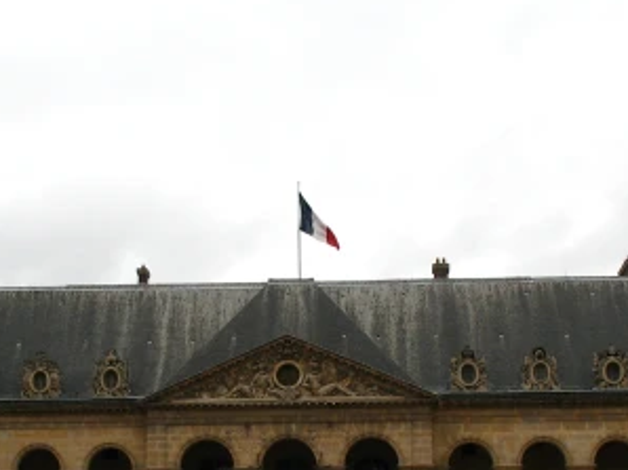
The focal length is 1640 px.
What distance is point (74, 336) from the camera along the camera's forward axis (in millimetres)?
56871

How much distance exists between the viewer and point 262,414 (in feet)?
174

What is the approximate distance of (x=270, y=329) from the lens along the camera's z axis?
5561 cm

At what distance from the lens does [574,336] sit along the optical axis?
55.9m

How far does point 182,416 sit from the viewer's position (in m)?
53.2

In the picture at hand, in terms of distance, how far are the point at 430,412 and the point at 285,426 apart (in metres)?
4.75

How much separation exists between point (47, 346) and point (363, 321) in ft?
36.1

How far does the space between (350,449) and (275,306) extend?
19.8 feet

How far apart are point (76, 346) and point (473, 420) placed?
1389 centimetres

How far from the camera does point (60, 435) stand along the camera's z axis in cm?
5408

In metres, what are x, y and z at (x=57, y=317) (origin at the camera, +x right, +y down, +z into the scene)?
(-9.02, 2.90, 57.63)

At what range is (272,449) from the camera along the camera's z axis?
179ft

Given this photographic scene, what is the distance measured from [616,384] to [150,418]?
15297 millimetres

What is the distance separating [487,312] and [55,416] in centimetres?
1528

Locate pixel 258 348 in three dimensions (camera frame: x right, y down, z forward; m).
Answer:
(-1.81, 3.69, 53.04)

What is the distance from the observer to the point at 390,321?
188 ft

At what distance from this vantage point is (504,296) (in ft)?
190

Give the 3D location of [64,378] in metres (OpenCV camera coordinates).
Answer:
(-8.46, 4.85, 55.24)
